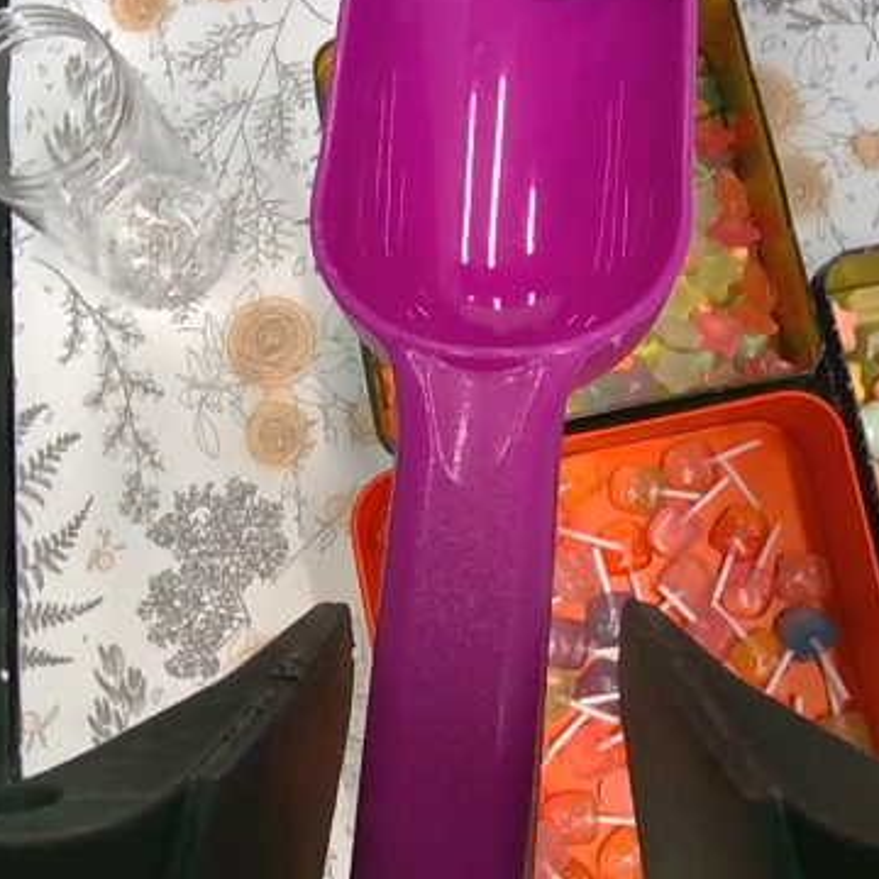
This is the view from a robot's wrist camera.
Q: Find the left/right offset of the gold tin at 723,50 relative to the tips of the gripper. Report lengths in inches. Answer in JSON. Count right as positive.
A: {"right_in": 3.8}
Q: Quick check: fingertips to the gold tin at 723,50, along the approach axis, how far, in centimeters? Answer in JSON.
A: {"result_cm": 31.8}
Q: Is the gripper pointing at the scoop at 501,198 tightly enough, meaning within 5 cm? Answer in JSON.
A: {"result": true}
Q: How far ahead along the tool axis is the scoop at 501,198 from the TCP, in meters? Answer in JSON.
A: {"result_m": 0.067}
